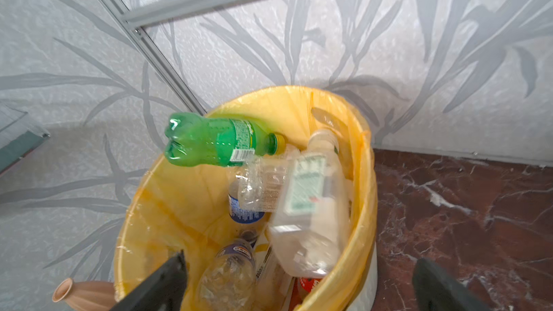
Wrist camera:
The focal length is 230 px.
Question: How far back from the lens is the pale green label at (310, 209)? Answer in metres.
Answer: 0.200 m

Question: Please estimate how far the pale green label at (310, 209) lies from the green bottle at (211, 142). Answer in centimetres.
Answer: 14.8 cm

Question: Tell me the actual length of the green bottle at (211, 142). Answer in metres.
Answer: 0.158 m

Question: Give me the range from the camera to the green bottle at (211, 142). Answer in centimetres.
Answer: 27.8 cm

